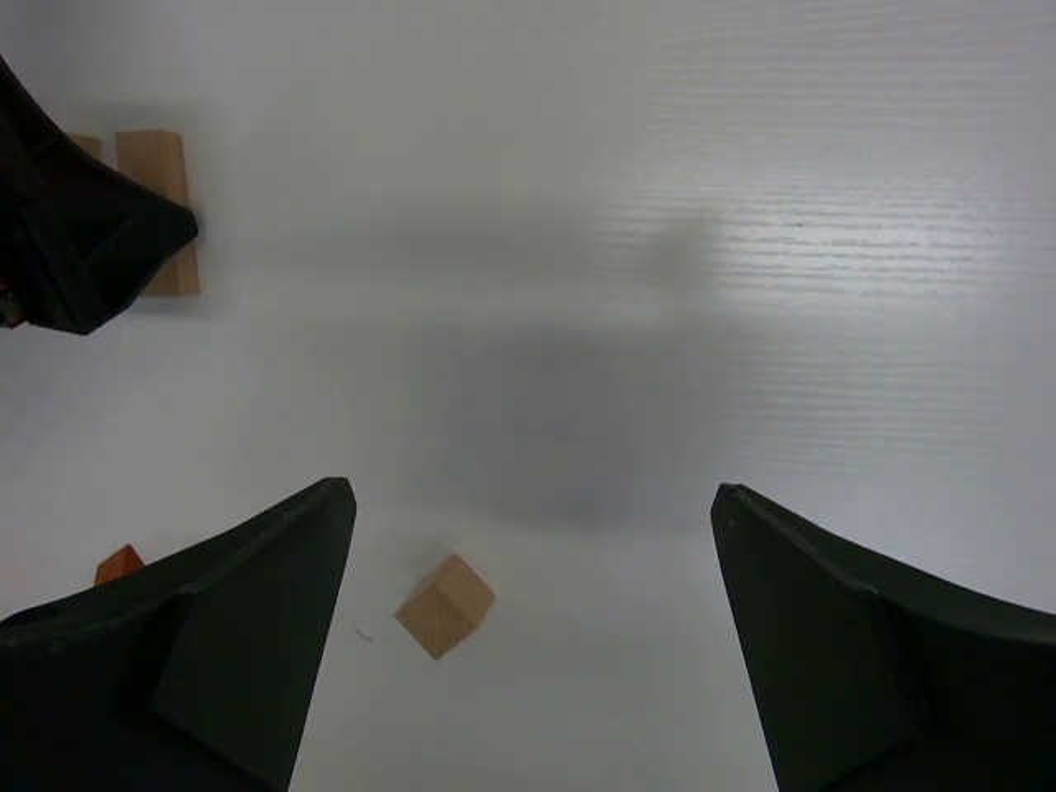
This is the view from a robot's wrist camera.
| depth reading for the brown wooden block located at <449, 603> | 11 inches. |
